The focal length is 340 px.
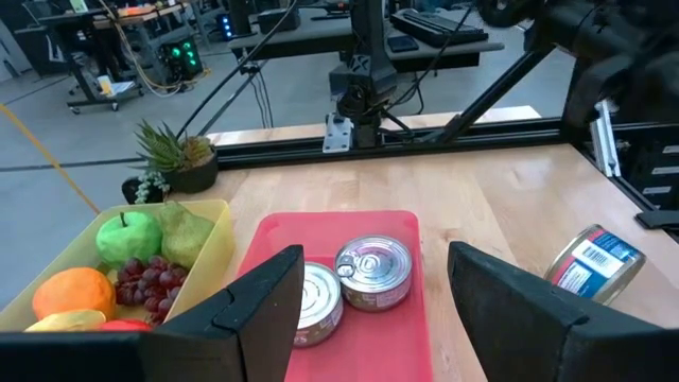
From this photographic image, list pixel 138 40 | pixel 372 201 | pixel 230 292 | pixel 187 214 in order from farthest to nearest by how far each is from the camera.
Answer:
pixel 138 40
pixel 372 201
pixel 187 214
pixel 230 292

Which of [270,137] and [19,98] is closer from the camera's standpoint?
[270,137]

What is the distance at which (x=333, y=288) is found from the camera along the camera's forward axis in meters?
0.356

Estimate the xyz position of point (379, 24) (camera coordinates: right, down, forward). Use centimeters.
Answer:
(5.7, -26.1, 52.6)

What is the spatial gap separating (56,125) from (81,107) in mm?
459

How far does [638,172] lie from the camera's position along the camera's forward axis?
1.996ft

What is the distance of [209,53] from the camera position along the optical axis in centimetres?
495.8

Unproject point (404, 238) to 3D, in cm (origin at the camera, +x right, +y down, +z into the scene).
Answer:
(7.4, 5.2, 40.8)

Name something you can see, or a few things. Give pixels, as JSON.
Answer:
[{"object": "fruit bin", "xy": [196, 255]}]

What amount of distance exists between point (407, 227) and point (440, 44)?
2.448 feet

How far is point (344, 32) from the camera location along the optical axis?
3.239 feet

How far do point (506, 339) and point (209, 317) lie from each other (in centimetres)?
6.2

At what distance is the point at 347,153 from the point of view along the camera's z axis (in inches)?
24.86

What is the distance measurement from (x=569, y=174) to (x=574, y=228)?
0.130 meters

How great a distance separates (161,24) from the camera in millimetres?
4448

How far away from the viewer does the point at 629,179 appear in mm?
616

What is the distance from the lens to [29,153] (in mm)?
3122

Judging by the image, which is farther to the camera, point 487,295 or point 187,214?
point 187,214
